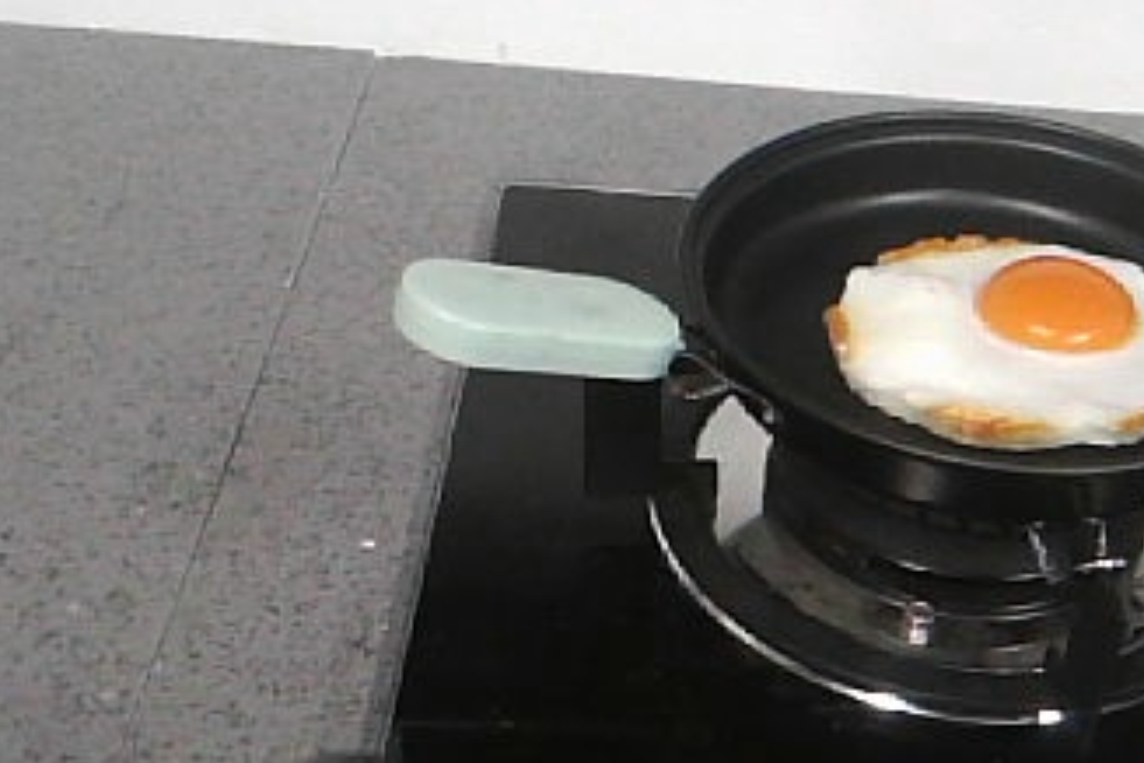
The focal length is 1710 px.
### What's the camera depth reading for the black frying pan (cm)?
48.4 centimetres

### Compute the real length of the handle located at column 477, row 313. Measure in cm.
6.3 centimetres

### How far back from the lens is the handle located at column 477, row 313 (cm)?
35.0 centimetres

